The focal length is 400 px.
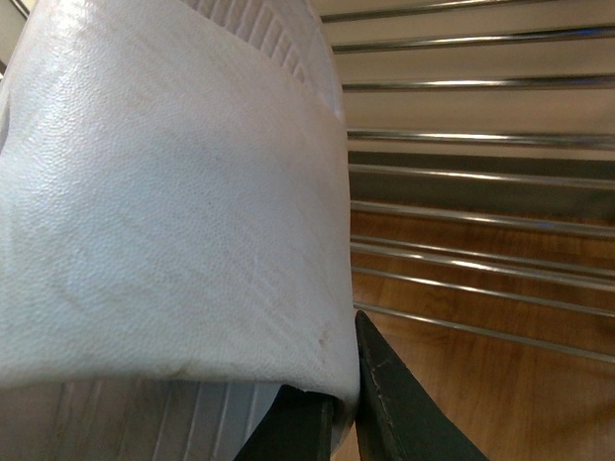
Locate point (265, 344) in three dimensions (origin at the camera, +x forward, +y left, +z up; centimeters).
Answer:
(6.2, 0.7, -1.8)

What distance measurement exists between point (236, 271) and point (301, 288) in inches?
0.51

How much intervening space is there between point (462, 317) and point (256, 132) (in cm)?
54.4

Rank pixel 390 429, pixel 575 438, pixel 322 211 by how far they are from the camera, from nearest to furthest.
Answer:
pixel 390 429
pixel 322 211
pixel 575 438

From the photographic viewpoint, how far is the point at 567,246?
1.827 feet

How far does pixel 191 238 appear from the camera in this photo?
0.201 ft

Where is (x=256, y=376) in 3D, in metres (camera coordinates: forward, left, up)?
(0.061, 0.008, -0.023)

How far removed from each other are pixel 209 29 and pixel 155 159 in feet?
0.10

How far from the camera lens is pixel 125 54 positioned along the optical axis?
2.67 inches

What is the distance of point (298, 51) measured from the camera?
10.4cm

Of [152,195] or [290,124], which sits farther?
[290,124]

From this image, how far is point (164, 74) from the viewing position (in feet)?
0.23

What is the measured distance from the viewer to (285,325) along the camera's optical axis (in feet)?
0.21

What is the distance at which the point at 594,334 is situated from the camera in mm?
497

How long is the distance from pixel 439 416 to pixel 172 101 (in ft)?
0.23

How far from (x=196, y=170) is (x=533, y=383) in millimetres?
549

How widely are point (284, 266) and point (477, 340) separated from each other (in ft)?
1.75

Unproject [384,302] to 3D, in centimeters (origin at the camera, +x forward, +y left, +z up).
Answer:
(58.5, -11.5, -10.8)

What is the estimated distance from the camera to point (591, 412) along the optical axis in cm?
44.8

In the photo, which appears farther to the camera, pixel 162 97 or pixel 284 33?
pixel 284 33

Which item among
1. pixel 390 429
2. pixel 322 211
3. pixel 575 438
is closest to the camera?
pixel 390 429

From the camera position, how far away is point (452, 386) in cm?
50.2

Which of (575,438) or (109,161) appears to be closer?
(109,161)
